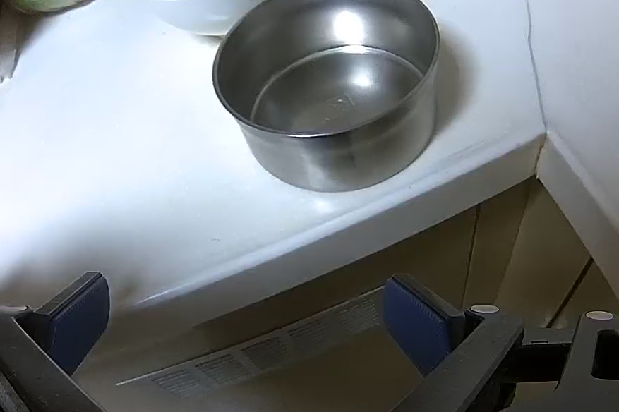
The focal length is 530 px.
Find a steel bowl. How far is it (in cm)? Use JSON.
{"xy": [324, 76], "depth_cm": 30.2}
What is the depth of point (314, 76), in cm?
30.4
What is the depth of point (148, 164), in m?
0.305
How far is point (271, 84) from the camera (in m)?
0.308
